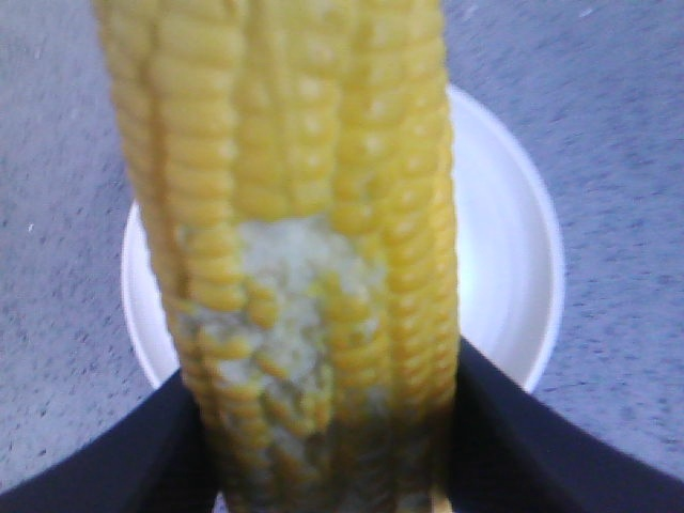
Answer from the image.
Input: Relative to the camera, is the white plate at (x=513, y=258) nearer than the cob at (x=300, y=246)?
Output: No
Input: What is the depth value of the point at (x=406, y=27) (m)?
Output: 0.065 metres
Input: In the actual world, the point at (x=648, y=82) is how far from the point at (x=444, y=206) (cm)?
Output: 23.5 centimetres
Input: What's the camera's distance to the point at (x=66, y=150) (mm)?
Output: 285 millimetres
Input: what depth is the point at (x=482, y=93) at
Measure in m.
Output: 0.266 metres
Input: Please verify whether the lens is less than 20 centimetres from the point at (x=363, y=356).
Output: Yes
